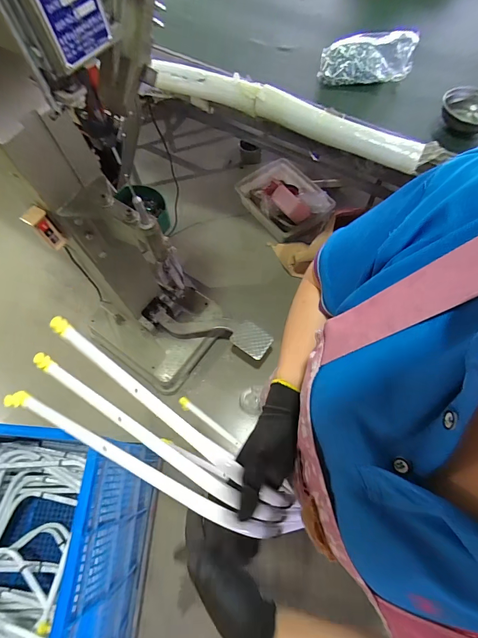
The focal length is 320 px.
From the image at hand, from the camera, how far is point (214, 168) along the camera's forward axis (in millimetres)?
2398

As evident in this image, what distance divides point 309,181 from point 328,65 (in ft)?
3.647

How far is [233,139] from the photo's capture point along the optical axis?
236.4cm

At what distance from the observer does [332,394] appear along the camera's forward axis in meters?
0.252

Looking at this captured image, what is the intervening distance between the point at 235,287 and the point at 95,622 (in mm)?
1380

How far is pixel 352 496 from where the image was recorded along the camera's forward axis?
235 millimetres

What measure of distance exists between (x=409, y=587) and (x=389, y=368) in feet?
0.445

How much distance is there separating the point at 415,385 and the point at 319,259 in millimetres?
218

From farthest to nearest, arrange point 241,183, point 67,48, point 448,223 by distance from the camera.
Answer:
point 241,183 → point 67,48 → point 448,223

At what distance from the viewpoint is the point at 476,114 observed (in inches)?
35.05

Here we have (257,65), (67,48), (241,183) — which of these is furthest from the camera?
(241,183)

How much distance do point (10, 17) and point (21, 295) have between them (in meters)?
1.884

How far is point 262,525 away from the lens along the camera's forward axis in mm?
372

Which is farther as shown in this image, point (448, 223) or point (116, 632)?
point (116, 632)

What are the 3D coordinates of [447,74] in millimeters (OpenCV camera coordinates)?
(643, -754, 1001)

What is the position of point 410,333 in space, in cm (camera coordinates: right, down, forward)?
(11.6, 1.0, 21.9)

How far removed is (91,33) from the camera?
1.199 ft

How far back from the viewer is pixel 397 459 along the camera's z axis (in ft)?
0.727

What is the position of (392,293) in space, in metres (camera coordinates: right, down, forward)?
(0.111, -0.019, 0.234)

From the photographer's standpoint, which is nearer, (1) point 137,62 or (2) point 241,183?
(1) point 137,62

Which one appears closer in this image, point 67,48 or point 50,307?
point 67,48

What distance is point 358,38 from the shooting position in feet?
3.222

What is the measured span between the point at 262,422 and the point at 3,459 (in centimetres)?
113.9
